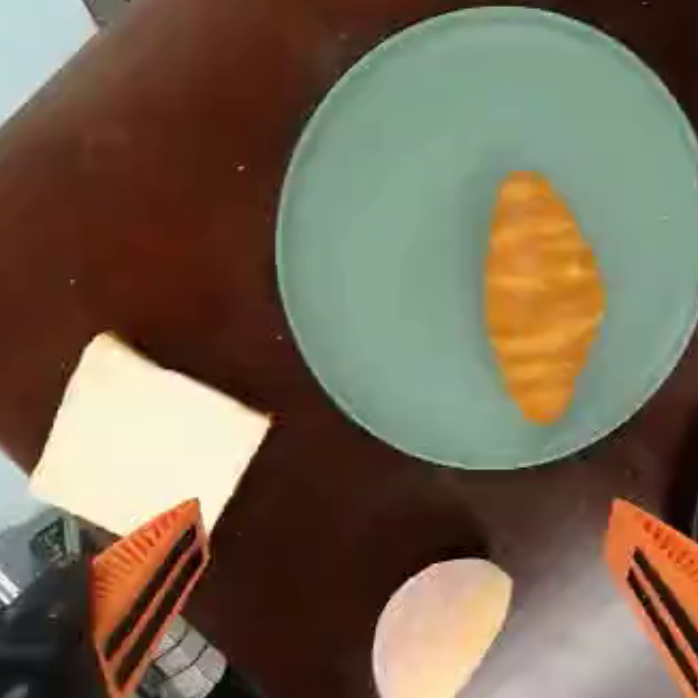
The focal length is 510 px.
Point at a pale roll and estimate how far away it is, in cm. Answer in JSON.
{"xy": [440, 637], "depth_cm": 30.3}
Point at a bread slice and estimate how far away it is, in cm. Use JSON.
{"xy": [144, 440], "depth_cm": 30.2}
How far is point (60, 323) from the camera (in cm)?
30.3
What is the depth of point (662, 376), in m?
0.31
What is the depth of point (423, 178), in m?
0.29
